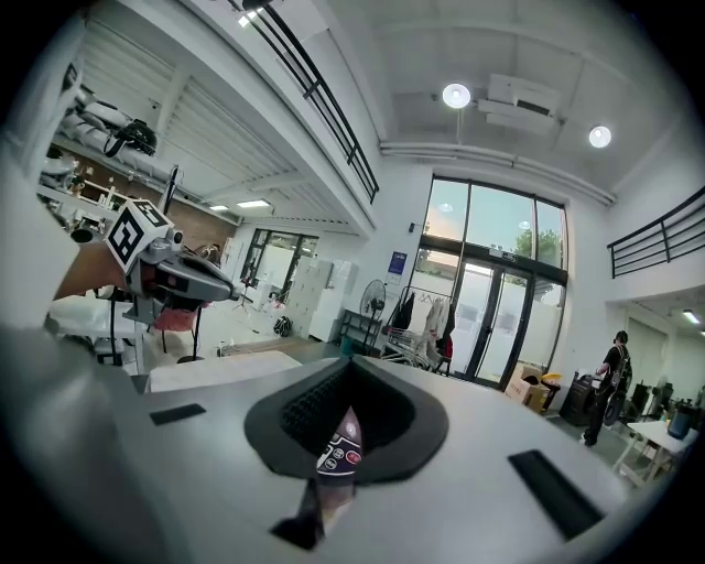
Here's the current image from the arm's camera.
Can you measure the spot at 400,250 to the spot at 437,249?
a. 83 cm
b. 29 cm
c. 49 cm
a
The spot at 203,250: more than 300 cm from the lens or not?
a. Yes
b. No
a
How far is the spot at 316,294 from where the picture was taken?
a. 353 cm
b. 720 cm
a
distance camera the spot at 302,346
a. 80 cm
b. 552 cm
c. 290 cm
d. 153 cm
c
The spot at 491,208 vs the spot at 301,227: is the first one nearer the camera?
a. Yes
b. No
a
